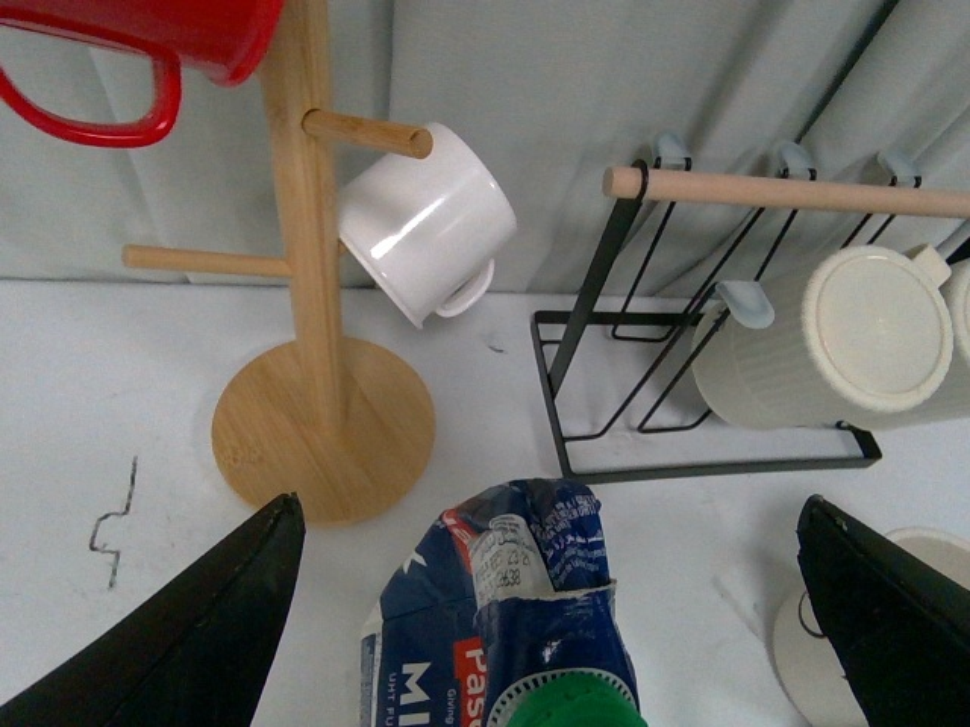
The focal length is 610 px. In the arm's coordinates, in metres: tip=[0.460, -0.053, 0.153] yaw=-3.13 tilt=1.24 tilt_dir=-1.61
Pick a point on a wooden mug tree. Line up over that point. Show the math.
Wooden mug tree: pixel (314, 273)
Going straight down, the gripper lands at: (500, 574)
Offset right in the picture ≈ -0.066 m
Offset up in the picture ≈ 0.137 m
Picture right, in the arm's axes = (cos(yaw), sin(yaw)) = (cos(-3.13), sin(-3.13)) = (-1.000, -0.012)
Picture up, in the arm's axes = (-sin(yaw), cos(yaw)) = (0.012, -1.000)
Move = offset right · picture right + offset up · picture up = -0.066 · (-1.000, -0.012) + 0.137 · (0.012, -1.000) = (0.068, -0.136) m
Target = tip + move = (0.460, -0.053) + (0.068, -0.136) = (0.528, -0.189) m
Distance to move = √(0.068² + (-0.136)²) = 0.152 m
Lined up before moving (within 0.02 m)? 0.152 ≥ 0.02, so no
